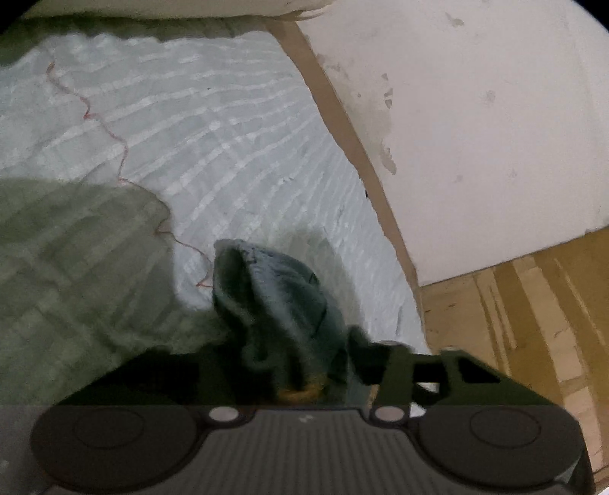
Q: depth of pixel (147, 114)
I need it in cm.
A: 12.5
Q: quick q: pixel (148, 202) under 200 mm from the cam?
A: Yes.
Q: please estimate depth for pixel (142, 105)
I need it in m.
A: 0.122
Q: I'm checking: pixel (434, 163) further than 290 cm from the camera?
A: No.
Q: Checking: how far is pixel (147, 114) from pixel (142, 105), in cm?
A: 0.7
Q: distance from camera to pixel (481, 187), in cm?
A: 122.1
